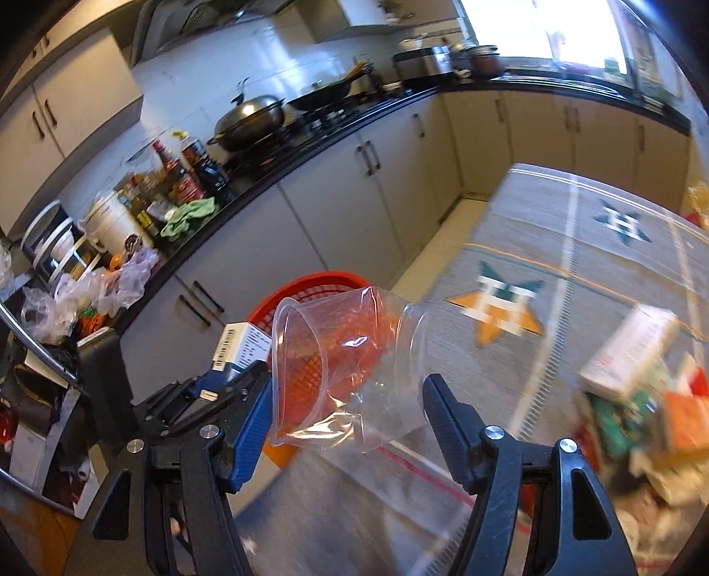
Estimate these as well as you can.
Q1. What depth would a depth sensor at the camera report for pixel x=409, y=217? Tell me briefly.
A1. In camera coordinates, pixel x=409, y=217 has a depth of 48.7 inches.

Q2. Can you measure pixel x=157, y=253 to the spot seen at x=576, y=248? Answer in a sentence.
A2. A straight line from pixel x=157, y=253 to the spot seen at x=576, y=248 would be 35.7 inches long.

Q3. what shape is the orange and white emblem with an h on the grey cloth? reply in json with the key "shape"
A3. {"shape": "star"}

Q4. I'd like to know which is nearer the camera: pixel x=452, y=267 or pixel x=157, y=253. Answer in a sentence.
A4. Between pixel x=452, y=267 and pixel x=157, y=253, the one that comes first in depth is pixel x=452, y=267.

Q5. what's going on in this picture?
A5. a black and blue gripper is around a clear plastic container in a kitchen with grey cabinets, a dark countertop and a table covered with a grey star-patterned cloth.

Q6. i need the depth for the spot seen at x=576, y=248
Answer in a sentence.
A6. The distance between the lens and the spot seen at x=576, y=248 is 9.4 inches.

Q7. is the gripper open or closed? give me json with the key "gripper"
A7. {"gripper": "open"}

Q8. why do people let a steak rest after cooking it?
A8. so it keeps its juices

